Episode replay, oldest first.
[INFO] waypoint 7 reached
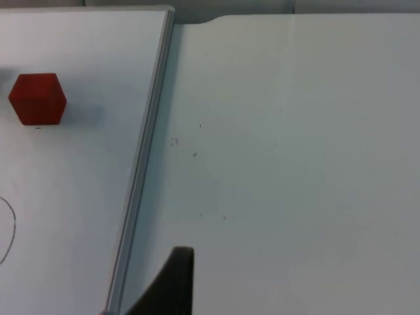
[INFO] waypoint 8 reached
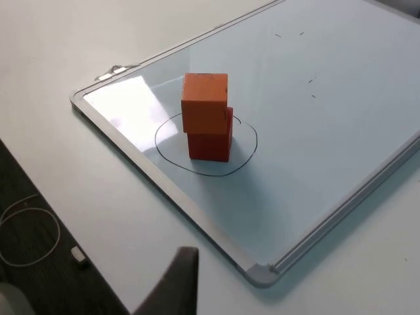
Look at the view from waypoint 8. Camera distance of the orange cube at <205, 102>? 0.431 m.
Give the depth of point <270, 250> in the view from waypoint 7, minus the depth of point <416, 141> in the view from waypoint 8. -0.105 m.
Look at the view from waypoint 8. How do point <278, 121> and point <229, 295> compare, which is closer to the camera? Point <229, 295>.
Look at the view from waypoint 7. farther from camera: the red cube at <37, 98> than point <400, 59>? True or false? False.
